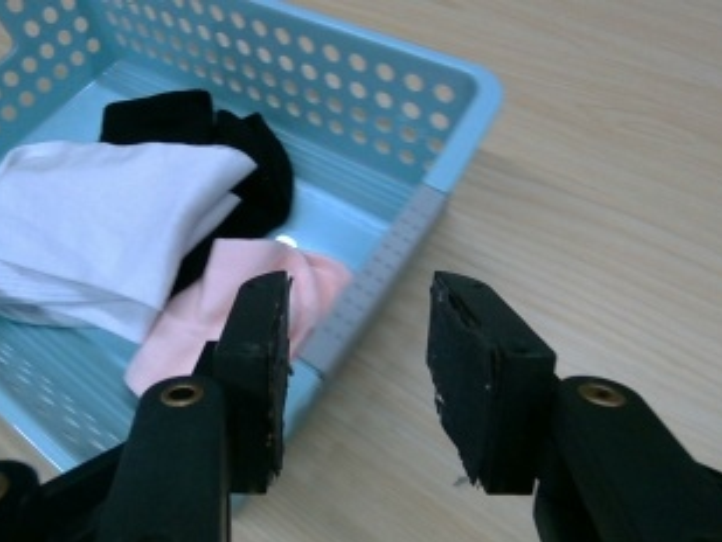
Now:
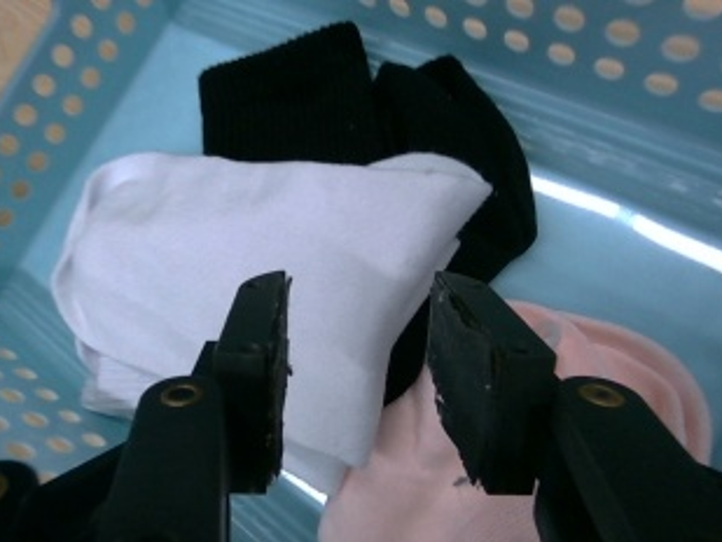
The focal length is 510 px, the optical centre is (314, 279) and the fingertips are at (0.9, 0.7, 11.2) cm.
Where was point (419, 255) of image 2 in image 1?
[210, 196]
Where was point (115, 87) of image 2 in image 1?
[42, 111]
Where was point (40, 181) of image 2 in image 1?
out of view
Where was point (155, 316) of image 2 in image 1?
[40, 230]
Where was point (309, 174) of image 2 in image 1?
[156, 147]
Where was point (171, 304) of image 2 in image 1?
[54, 220]
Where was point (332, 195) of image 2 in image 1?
[166, 158]
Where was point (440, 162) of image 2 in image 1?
[230, 147]
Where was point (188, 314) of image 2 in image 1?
[65, 226]
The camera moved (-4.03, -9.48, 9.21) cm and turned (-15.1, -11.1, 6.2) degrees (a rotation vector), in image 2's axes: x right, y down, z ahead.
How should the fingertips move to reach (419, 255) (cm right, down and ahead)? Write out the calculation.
Match in image 1: (210, 196)
Lens distortion: small
With the camera's turn undone = (210, 196) rotated by (15.1, 11.1, -6.2) degrees = (290, 59)
Disparity in y = 59 − 255 = -196 px
Pixels from centre = 59 − 279 = -220 px
Depth = (focal length × move down − pixels from centre × move ahead) / disparity = (510 × (-9.48) − (-220) × 9.21) / (-196) = (-4834.8 − (-2026.2)) / (-196) = -2808.6 / (-196) = 14.3 cm
Right of the camera = (x − centre x) × depth / focal length = (419 − 314) × 14.3 / 510 = 2.9 cm
Down from the camera = (y − centre y) × depth / focal length = (255 − 279) × 14.3 / 510 = -0.7 cm
From the fingertips = (right, down, depth) − fingertips = (2.9, -0.7, 14.3) − (0.9, 0.7, 11.2) = (2.0, -1.4, 3.1) cm
If I closed now, would that point be between the fingertips? no
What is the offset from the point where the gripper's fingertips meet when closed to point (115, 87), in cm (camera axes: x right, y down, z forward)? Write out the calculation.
Match in image 1: (42, 111)
Lens distortion: small
With the camera's turn undone = (42, 111) rotated by (15.1, 11.1, -6.2) degrees = (111, -5)
Disparity in y = -5 − 87 = -92 px
Pixels from centre = -5 − 279 = -284 px
Depth = (focal length × move down − pixels from centre × move ahead) / disparity = (510 × (-9.48) − (-284) × 9.21) / (-92) = (-4834.8 − (-2615.64)) / (-92) = -2219.16 / (-92) = 24.1 cm
Right of the camera = (x − centre x) × depth / focal length = (115 − 314) × 24.1 / 510 = -9.4 cm
Down from the camera = (y − centre y) × depth / focal length = (87 − 279) × 24.1 / 510 = -9.1 cm
From the fingertips = (right, down, depth) − fingertips = (-9.4, -9.1, 24.1) − (0.9, 0.7, 11.2) = (-10.3, -9.8, 12.9) cm
If I closed now, would that point be between the fingertips? no
